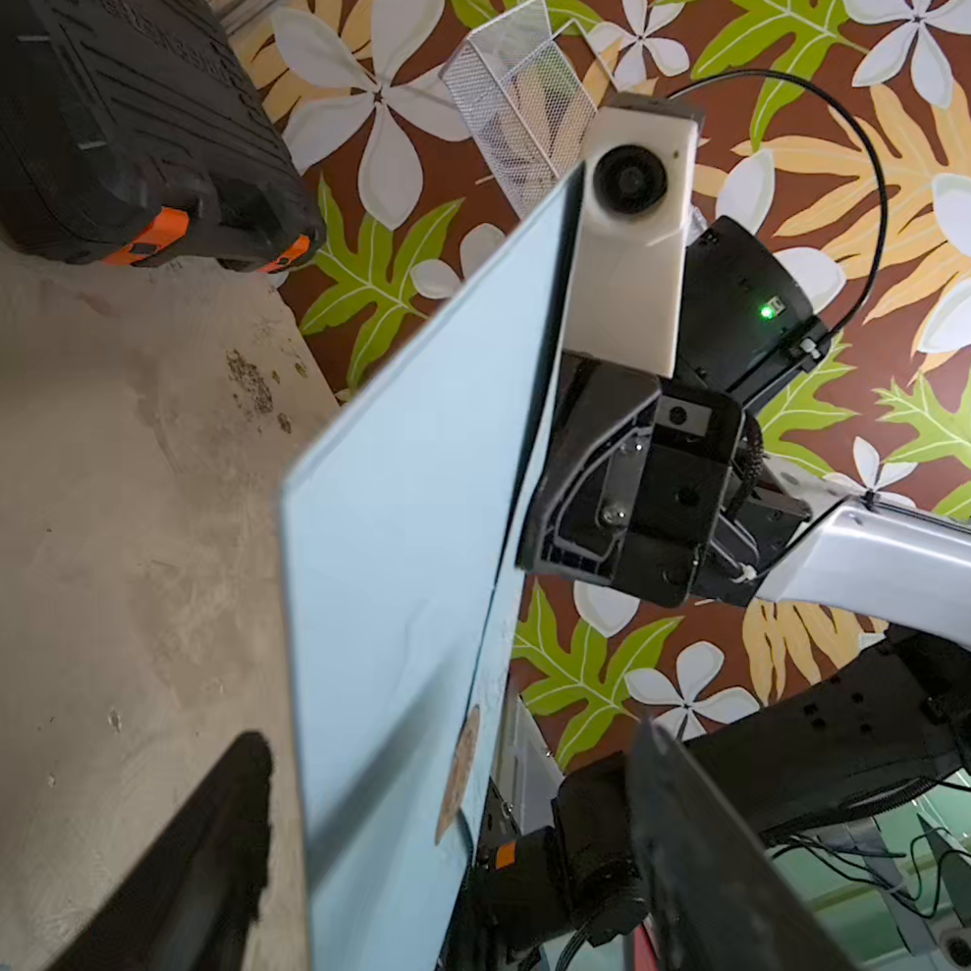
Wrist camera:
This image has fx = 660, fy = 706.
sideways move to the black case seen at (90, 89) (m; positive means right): -0.208
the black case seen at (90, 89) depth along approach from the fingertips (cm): 34.1
